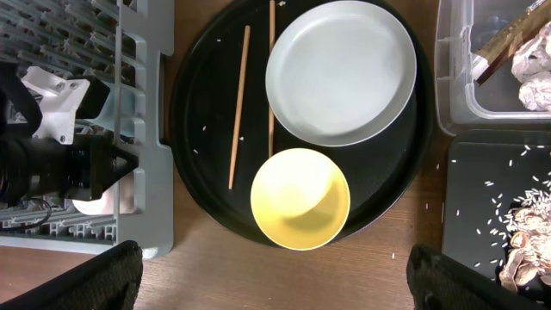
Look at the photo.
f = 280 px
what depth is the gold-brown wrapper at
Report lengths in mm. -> 295 millimeters.
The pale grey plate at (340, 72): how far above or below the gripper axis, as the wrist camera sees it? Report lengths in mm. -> Up: 16 millimeters.
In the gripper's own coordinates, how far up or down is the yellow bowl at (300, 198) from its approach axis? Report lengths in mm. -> Down: 138 millimeters.
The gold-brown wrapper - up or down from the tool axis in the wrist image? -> Up.
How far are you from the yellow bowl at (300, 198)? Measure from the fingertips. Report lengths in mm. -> 284 millimeters.
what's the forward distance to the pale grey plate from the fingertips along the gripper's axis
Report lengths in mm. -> 310 millimeters.
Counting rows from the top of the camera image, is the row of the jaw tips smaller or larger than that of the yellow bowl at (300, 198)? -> Larger.
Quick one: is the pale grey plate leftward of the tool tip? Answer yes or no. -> No.
